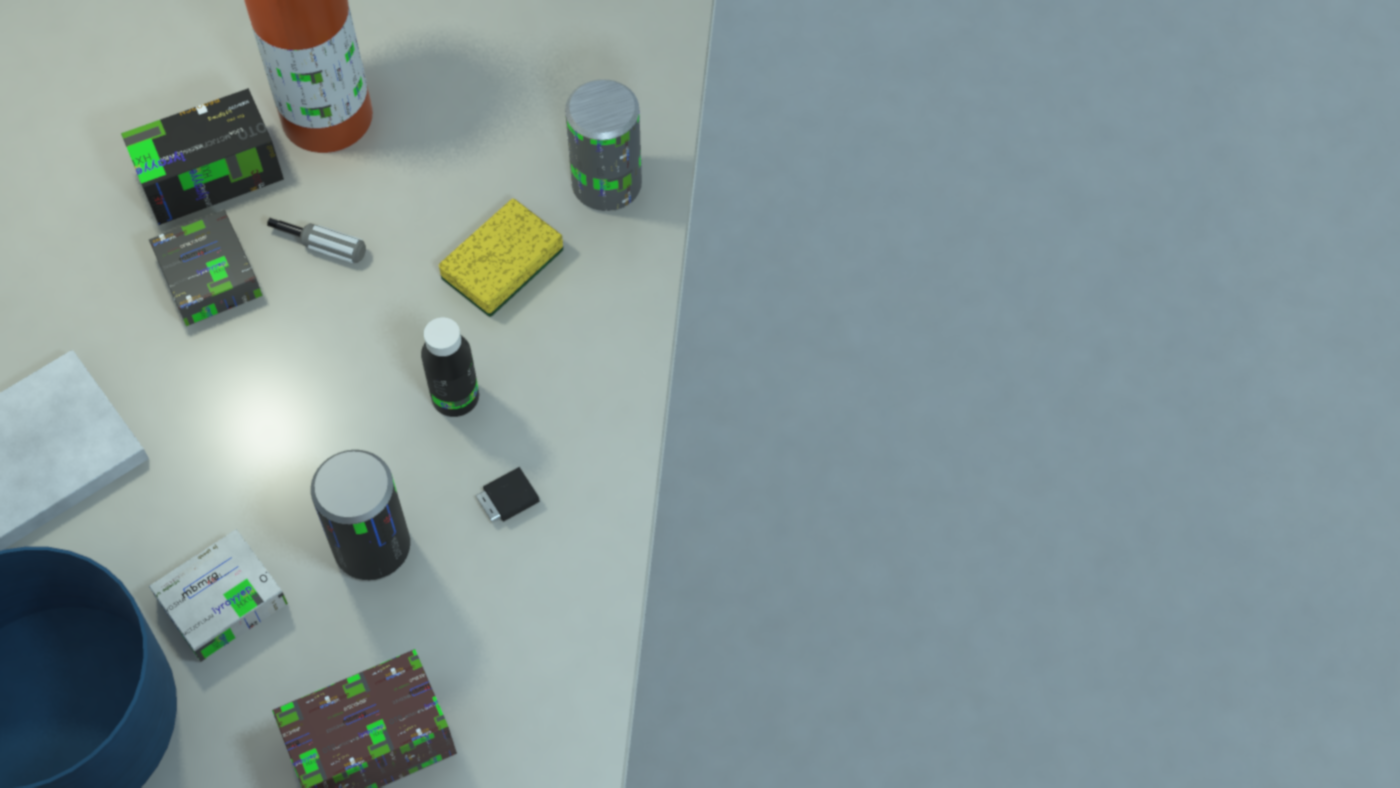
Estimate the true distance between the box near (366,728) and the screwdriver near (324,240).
0.49 metres.
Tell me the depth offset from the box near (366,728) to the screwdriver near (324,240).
0.27 metres.
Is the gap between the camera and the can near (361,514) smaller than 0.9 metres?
No.
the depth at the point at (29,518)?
1.69 metres.
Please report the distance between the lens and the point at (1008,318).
2.85 metres.
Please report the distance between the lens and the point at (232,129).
1.83 metres.
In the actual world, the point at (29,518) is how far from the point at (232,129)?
0.40 metres.
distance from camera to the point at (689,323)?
2.84 metres.
